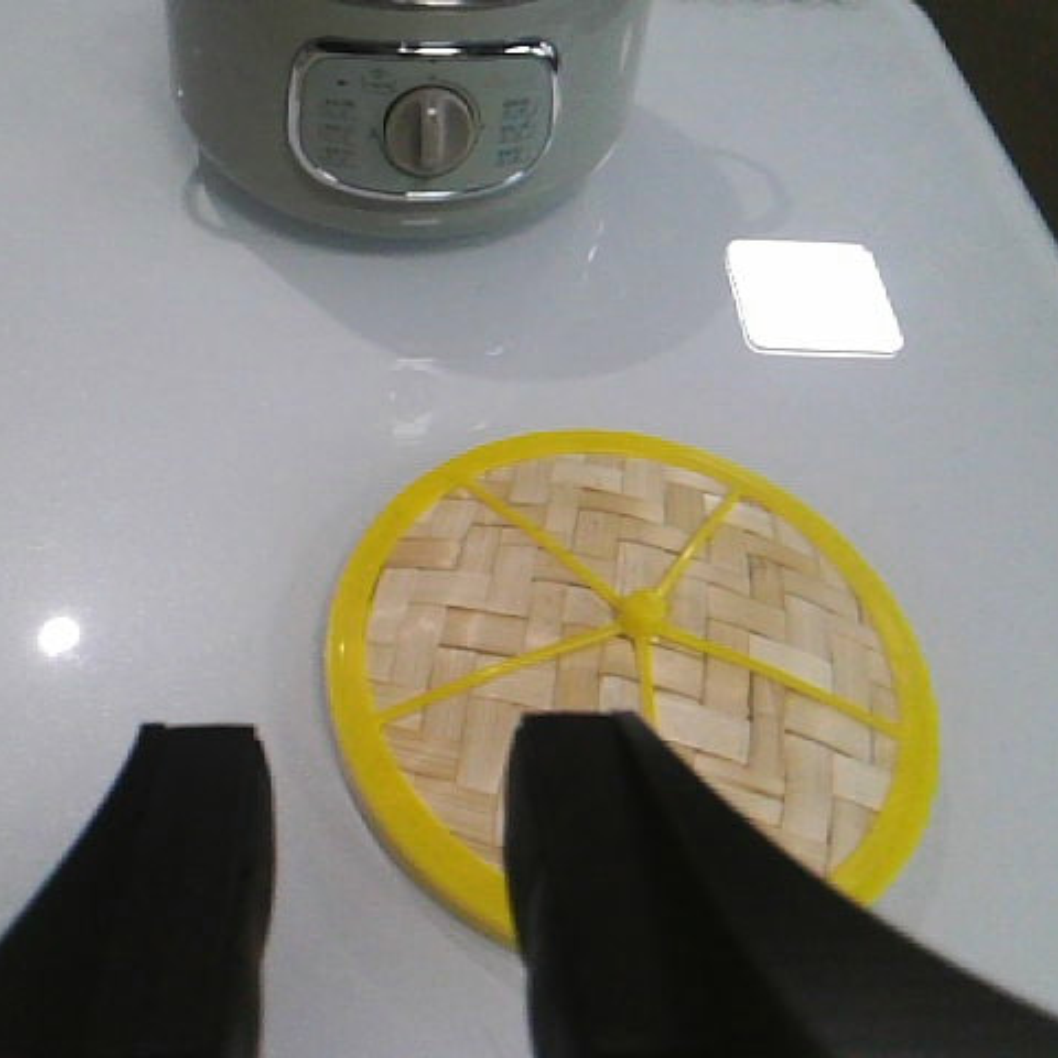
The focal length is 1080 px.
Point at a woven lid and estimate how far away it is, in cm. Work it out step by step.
Position in the image: (635, 662)
Edge pixels: (330, 711), (917, 642)
Apparent span = √((917 - 330)² + (711 - 642)²) = 591 px
Physical span ≈ 22.1 cm
Distance from the camera = focal length × physical span / apparent span = 1080 × 22.1 / 591 = 40.4 cm
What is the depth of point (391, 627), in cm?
39.9
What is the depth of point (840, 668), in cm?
39.1
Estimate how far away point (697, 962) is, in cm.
7.8
